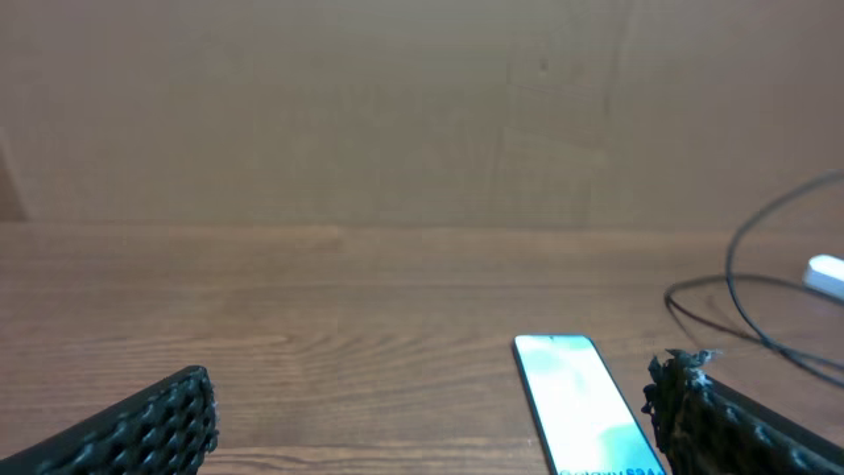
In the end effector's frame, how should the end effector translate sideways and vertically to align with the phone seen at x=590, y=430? Right: 0.123m, then down: 0.192m
